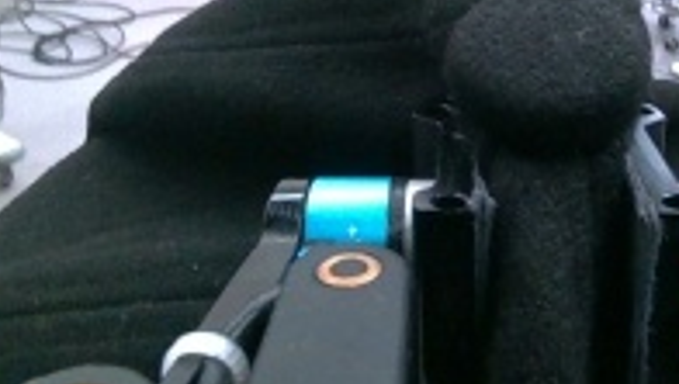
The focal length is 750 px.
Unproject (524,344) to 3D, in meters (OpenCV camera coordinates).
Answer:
(0.021, 0.017, 0.083)

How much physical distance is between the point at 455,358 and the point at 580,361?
0.014 meters

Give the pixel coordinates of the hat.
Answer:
[251, 102]

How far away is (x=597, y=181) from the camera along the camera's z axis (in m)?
0.090

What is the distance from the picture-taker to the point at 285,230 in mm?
92

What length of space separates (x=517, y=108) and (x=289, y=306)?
39 mm

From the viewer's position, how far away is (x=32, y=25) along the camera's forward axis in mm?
2194

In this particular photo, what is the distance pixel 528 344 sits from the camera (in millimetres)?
83

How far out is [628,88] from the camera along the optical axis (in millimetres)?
90

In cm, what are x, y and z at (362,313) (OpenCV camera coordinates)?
(0.2, 1.1, 6.9)

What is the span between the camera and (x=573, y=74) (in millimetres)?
91

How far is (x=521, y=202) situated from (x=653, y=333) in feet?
0.070

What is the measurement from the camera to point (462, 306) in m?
0.085

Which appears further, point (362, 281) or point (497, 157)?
point (497, 157)

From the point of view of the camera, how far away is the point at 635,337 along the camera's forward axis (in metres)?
0.084
